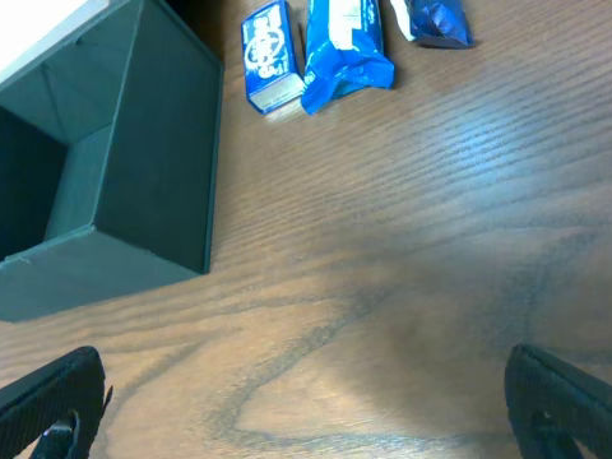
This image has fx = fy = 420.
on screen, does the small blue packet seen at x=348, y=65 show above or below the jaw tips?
The small blue packet seen at x=348, y=65 appears above the jaw tips in the image.
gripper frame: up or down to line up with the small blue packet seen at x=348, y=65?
Move the gripper up.
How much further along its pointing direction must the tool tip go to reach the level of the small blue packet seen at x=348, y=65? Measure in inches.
Something like 6.7 in.
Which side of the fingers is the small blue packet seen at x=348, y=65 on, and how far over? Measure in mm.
It's 26 mm right.
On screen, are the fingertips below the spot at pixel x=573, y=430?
No.
